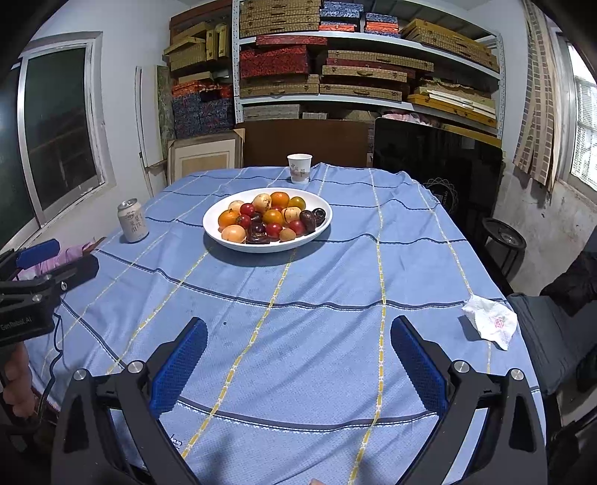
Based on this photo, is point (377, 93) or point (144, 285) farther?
point (377, 93)

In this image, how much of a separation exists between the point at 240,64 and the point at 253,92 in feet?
0.767

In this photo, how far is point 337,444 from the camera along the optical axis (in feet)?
0.490

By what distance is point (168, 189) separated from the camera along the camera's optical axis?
67.2 cm

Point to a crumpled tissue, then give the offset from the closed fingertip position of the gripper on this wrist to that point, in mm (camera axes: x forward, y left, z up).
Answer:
(490, 321), offset (87, -250, -51)

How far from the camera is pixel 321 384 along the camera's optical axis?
0.672 ft

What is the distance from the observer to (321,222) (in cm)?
44.2

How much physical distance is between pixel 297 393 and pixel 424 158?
57.72 inches

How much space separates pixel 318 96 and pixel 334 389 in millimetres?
1518

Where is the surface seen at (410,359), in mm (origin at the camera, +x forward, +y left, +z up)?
(83, -47, -45)

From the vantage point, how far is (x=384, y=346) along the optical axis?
238mm

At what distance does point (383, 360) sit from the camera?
0.733ft

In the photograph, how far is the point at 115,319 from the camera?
257 millimetres

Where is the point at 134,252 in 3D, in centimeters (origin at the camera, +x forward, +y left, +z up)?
(40.2, 35.8, 0.4)

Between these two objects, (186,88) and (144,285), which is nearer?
(144,285)

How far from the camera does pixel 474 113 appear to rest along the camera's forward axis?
0.974 meters

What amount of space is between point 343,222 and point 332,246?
9.4 cm

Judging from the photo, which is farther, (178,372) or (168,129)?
(168,129)
